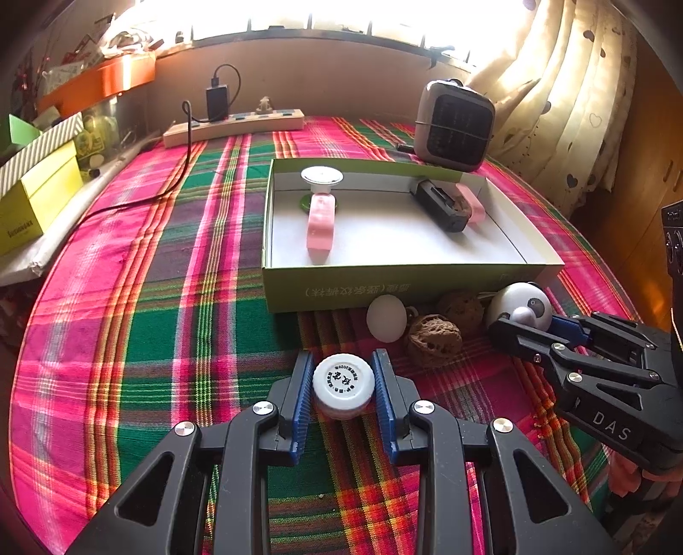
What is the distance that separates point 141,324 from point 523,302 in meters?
0.239

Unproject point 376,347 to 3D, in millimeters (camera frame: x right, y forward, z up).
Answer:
(19, 144, -32)

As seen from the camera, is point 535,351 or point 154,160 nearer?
point 535,351

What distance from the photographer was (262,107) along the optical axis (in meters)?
0.374

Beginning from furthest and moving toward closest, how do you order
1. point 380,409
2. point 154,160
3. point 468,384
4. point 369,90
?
1. point 369,90
2. point 154,160
3. point 468,384
4. point 380,409

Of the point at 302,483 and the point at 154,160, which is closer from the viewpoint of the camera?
the point at 302,483

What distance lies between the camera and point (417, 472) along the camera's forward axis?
0.329ft

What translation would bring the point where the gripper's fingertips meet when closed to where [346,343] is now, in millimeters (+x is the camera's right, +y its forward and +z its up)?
(3, 14, 6)

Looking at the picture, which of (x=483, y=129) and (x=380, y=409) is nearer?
(x=380, y=409)

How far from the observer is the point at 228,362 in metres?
0.128

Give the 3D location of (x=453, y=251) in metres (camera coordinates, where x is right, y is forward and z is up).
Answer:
(0.095, 0.208, 0.033)

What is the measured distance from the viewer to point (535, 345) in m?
0.109

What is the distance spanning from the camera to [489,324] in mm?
151

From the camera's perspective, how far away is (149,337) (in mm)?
128

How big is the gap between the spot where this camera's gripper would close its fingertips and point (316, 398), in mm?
31

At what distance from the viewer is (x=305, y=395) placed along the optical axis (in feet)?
0.299

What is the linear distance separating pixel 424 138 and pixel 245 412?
380 millimetres

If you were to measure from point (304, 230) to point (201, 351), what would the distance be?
0.117 meters

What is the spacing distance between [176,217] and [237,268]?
0.338ft

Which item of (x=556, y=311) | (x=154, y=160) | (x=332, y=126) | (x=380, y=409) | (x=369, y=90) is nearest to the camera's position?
(x=380, y=409)

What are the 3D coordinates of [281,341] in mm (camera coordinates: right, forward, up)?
(-33, 140, -28)

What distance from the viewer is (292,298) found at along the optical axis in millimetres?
138

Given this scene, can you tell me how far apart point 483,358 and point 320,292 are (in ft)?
0.358

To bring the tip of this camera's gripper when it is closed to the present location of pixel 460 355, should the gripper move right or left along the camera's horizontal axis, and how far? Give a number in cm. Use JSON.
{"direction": "right", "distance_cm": 7.3}

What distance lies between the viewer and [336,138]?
379 mm

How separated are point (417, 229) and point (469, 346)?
0.114 meters

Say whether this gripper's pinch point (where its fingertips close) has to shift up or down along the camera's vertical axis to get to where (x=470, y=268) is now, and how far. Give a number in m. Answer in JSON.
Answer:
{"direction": "up", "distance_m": 0.048}
